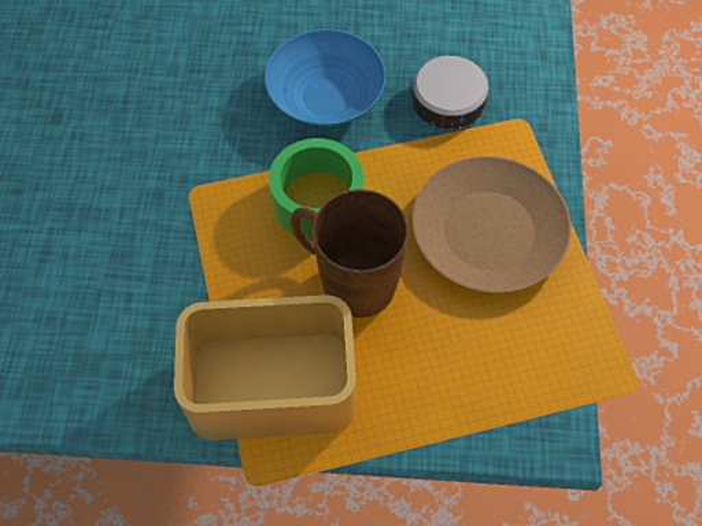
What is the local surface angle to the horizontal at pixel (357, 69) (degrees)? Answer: About 37 deg.
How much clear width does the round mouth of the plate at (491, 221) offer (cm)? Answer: About 16.1 cm.
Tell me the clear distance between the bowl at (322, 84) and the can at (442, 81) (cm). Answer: About 3.2 cm.
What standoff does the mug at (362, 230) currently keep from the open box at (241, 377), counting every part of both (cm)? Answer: About 1.5 cm.
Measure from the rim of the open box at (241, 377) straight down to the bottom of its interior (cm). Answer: About 7.5 cm.
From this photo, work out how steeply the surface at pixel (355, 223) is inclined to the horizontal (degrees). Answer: About 86 deg.
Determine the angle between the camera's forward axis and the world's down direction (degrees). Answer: About 28 deg.
